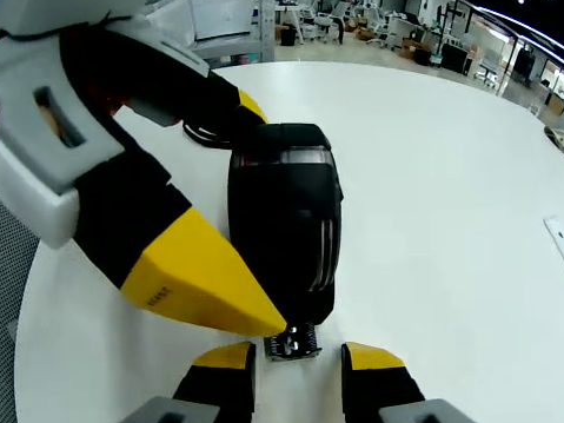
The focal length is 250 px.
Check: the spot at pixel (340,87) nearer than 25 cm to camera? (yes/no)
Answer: No
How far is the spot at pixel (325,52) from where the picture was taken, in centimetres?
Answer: It's 307.9 cm away.
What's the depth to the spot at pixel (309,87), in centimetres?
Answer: That's 34.6 cm.
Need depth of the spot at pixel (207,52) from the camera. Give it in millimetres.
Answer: Looks like 773 mm.
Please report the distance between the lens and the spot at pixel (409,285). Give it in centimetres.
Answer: I'd estimate 14.1 cm.
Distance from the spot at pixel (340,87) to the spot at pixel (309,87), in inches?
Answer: I get 2.0 in.
